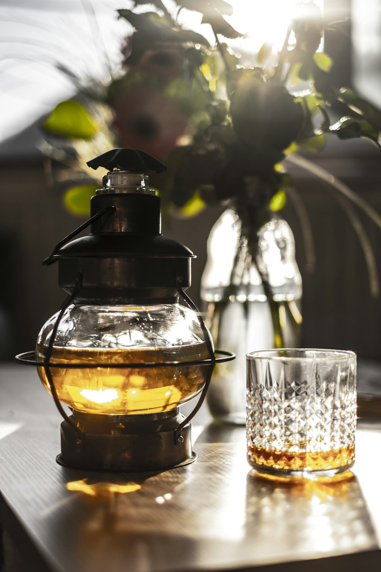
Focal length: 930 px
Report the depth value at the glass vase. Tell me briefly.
The glass vase appears at a camera distance of 88cm.
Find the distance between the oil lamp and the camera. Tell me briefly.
The camera sees the oil lamp at a depth of 68cm.
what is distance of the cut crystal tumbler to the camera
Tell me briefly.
Looking through the camera, the cut crystal tumbler is about 67cm away.
